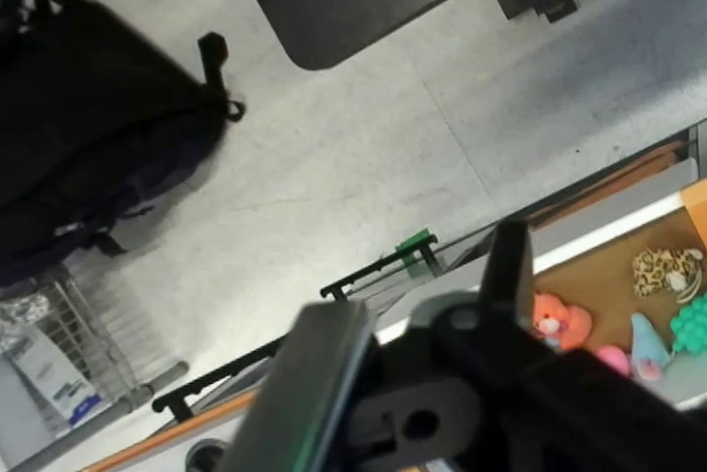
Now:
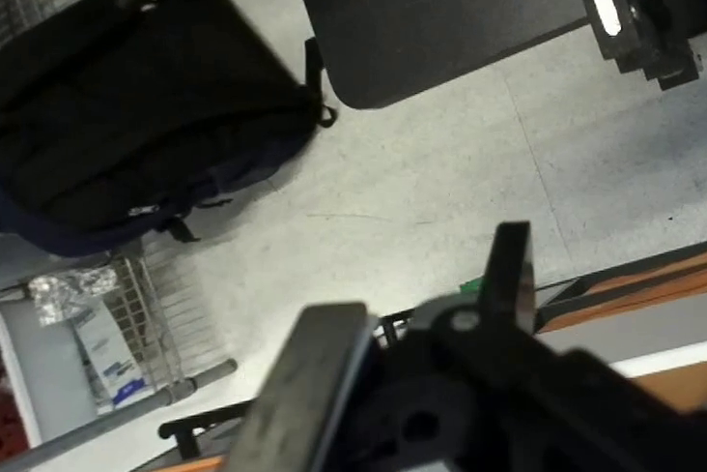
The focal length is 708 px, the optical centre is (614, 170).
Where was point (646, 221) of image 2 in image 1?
[556, 157]
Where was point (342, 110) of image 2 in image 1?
[250, 102]
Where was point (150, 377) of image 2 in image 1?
[104, 391]
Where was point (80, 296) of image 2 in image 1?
[14, 326]
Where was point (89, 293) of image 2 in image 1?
[23, 322]
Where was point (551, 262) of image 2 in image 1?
[476, 209]
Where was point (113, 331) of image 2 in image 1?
[56, 354]
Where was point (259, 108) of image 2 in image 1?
[166, 112]
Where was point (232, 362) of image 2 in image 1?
[183, 364]
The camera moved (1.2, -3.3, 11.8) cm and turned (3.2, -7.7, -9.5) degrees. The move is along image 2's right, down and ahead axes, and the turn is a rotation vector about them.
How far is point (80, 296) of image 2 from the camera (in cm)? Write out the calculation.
Same point in image 1: (14, 326)
Lens distortion: small
With the camera's turn undone = (14, 326) rotated by (-3.2, 7.7, 9.5) degrees = (138, 265)
Parallax in x = 138 − 80 = 58 px
Pixels from centre = 138 − 614 = -476 px
Depth = (focal length × move right − pixels from centre × move ahead) ÷ parallax = (708 × 1.2 − (-476) × 11.8) ÷ 58 = (849.6 − (-5616.8)) ÷ 58 = 6466.4 ÷ 58 = 111.5 cm
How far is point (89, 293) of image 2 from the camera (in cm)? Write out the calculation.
Same point in image 1: (23, 322)
Lens distortion: small
With the camera's turn undone = (23, 322) rotated by (-3.2, 7.7, 9.5) degrees = (146, 263)
Parallax in x = 146 − 89 = 57 px
Pixels from centre = 146 − 614 = -468 px
Depth = (focal length × move right − pixels from centre × move ahead) ÷ parallax = (708 × 1.2 − (-468) × 11.8) ÷ 57 = (849.6 − (-5522.4)) ÷ 57 = 6372 ÷ 57 = 111.8 cm
